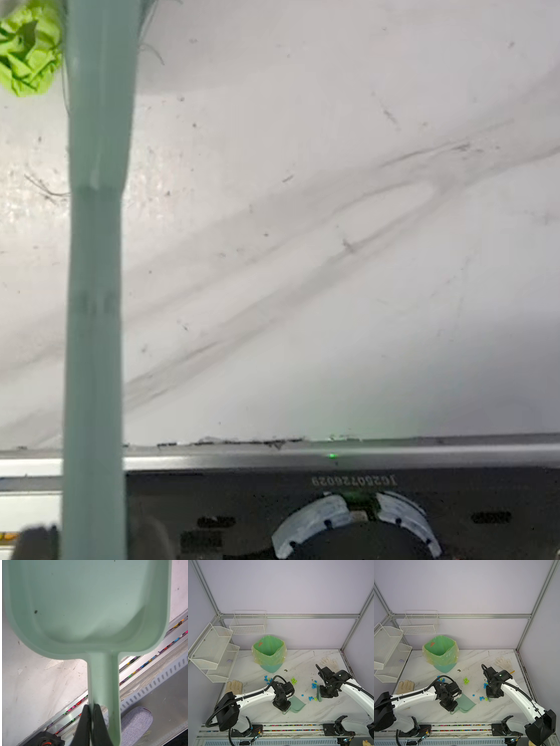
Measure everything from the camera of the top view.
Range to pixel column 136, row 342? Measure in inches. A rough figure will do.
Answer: 10 in.
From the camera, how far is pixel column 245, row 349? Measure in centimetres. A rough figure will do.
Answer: 27 cm.
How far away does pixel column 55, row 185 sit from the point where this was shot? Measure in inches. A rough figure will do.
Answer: 9 in.
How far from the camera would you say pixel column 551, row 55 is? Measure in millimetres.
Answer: 237 mm.
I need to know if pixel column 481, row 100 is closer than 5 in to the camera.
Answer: No.
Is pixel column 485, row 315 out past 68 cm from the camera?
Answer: No.
